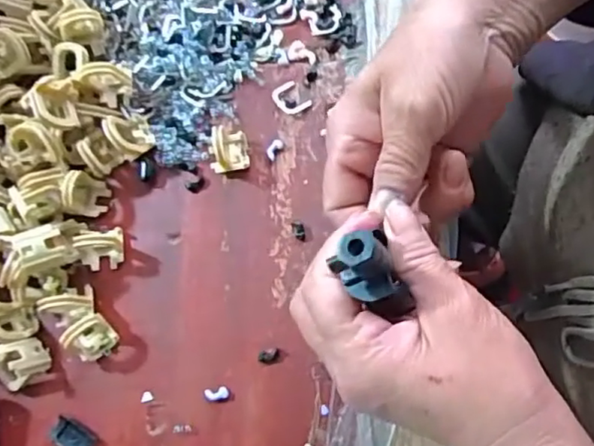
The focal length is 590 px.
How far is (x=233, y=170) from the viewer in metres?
0.340

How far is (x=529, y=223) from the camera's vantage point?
1.190 ft

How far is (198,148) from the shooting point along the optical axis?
1.145 feet

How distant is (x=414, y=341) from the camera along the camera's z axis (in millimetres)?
202

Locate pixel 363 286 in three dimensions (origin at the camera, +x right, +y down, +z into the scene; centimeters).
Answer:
(2.3, 2.3, 20.7)

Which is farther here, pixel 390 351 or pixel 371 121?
pixel 371 121

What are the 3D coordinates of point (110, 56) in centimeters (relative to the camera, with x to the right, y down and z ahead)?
(-10.2, -9.2, 36.4)

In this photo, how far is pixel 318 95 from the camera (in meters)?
0.347

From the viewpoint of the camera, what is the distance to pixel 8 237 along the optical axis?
32.3cm

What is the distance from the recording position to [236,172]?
1.119 feet

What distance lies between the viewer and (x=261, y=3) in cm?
36.3

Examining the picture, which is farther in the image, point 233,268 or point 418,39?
point 233,268

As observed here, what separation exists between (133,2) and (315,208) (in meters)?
0.160

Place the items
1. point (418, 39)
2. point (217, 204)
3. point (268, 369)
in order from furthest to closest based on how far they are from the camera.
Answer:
point (217, 204)
point (268, 369)
point (418, 39)

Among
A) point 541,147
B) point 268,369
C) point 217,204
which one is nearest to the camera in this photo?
point 268,369

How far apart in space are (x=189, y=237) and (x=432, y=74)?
0.560 ft

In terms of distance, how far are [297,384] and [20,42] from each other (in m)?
0.237

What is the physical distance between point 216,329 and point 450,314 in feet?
0.522

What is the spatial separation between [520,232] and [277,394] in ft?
0.628

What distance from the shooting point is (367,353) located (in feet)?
0.649

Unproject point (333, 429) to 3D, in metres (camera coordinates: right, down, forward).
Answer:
(0.018, 0.105, 0.296)

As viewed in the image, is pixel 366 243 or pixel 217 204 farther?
pixel 217 204

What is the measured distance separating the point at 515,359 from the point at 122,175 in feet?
0.812
